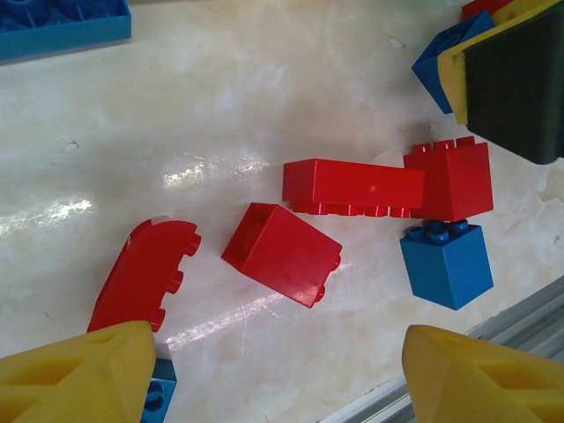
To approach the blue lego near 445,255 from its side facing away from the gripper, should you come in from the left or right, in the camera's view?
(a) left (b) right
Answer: b
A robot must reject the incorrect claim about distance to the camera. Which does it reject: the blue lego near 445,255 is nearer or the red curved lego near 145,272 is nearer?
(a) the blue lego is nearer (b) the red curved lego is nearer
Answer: a
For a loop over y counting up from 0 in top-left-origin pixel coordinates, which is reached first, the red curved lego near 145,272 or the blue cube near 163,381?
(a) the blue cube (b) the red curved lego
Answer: b
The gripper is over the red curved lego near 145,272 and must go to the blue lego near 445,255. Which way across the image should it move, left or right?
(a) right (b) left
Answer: a
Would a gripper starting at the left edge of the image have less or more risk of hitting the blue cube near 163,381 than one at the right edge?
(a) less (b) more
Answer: b
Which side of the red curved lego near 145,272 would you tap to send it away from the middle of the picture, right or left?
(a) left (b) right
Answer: b
